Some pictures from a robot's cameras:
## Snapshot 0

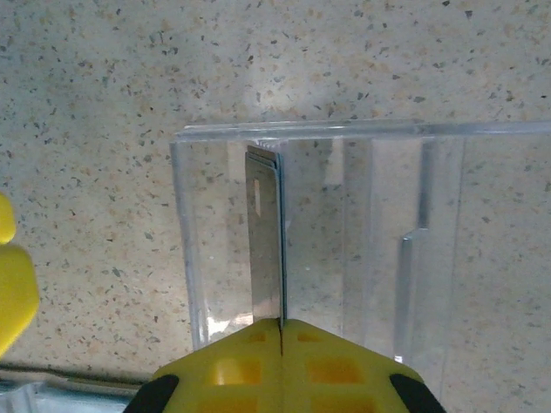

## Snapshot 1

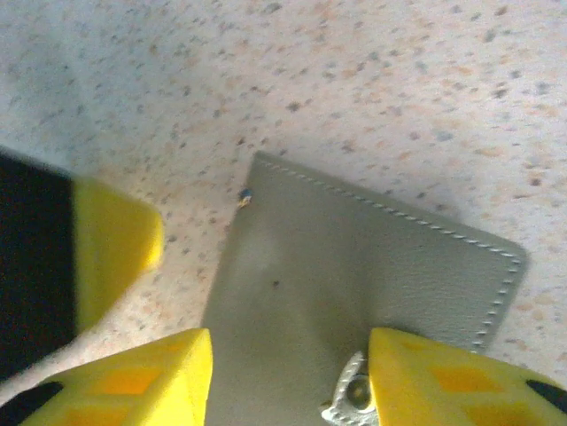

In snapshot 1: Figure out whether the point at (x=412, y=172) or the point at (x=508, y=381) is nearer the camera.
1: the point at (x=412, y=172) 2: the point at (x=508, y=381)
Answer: 2
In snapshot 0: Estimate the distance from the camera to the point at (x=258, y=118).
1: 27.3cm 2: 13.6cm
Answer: 2
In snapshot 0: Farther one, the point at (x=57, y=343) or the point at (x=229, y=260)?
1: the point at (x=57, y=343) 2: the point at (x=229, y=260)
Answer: 1
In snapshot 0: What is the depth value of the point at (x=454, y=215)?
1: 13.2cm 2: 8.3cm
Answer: 1
